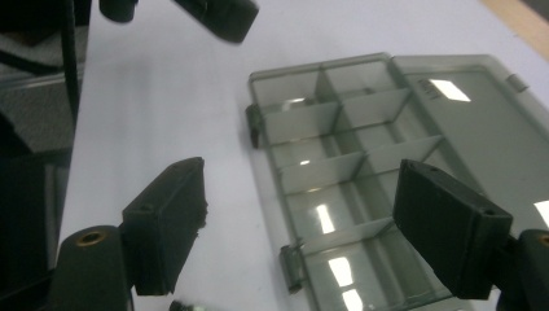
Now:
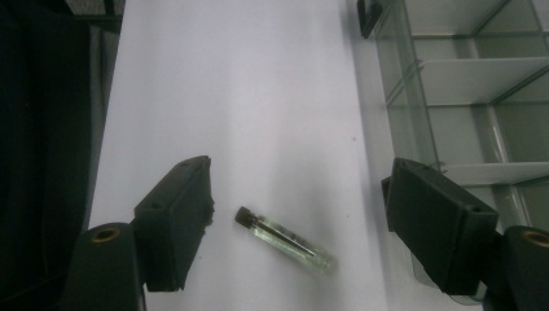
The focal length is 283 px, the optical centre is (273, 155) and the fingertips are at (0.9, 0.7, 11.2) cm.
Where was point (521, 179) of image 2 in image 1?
[376, 232]
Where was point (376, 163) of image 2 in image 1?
[275, 243]
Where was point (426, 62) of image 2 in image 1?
[284, 168]
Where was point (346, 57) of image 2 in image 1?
[244, 164]
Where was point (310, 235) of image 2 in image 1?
out of view
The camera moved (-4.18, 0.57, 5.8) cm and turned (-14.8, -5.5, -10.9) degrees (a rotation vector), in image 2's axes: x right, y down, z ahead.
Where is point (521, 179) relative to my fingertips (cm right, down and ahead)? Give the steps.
In image 1: (376, 232)
Lens distortion: small
With the camera's turn undone = (376, 232) rotated by (14.8, 5.5, 10.9) degrees = (393, 179)
Disparity in x = 393 - 521 = -128 px
Pixels from centre = 393 - 273 = 120 px
Depth = (focal length * move right - pixels from centre * move ahead) / disparity = (283 * (-4.18) - 120 * 5.8) / (-128) = (-1182.94 - 696) / (-128) = -1878.94 / (-128) = 14.7 cm
Right of the camera = (x - centre x) * depth / focal length = (521 - 273) * 14.7 / 283 = 12.9 cm
Down from the camera = (y - centre y) * depth / focal length = (179 - 155) * 14.7 / 283 = 1.2 cm
From the fingertips = (right, down, depth) - fingertips = (12.9, 1.2, 14.7) - (0.9, 0.7, 11.2) = (12.0, 0.5, 3.5) cm
Between the fingers? no
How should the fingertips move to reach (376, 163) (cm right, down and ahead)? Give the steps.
In image 1: (275, 243)
Lens distortion: small
With the camera's turn undone = (275, 243) rotated by (14.8, 5.5, 10.9) degrees = (292, 169)
Disparity in x = 292 - 376 = -84 px
Pixels from centre = 292 - 273 = 19 px
Depth = (focal length * move right - pixels from centre * move ahead) / disparity = (283 * (-4.18) - 19 * 5.8) / (-84) = (-1182.94 - 110.2) / (-84) = -1293.14 / (-84) = 15.4 cm
Right of the camera = (x - centre x) * depth / focal length = (376 - 273) * 15.4 / 283 = 5.6 cm
Down from the camera = (y - centre y) * depth / focal length = (163 - 155) * 15.4 / 283 = 0.4 cm
From the fingertips = (right, down, depth) - fingertips = (5.6, 0.4, 15.4) - (0.9, 0.7, 11.2) = (4.7, -0.3, 4.2) cm
Between the fingers? no
